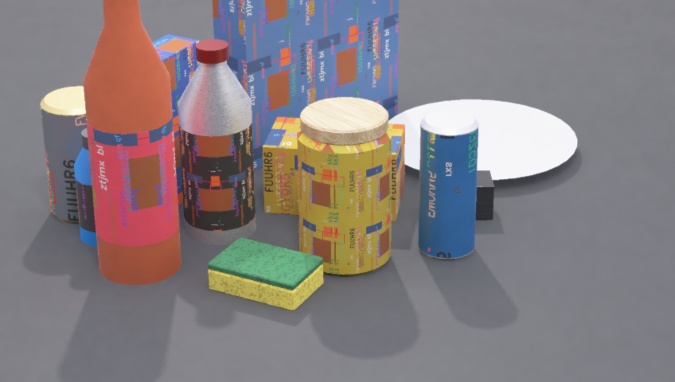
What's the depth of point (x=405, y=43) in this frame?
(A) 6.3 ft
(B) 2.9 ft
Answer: A
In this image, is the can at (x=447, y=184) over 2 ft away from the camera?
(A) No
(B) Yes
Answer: B
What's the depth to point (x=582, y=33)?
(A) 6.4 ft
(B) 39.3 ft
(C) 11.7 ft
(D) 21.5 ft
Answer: A
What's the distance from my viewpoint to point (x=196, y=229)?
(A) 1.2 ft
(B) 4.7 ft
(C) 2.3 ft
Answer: B
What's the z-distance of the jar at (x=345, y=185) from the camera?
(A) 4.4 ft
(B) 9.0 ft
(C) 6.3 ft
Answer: A
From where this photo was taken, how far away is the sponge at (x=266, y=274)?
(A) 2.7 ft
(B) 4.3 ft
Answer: B
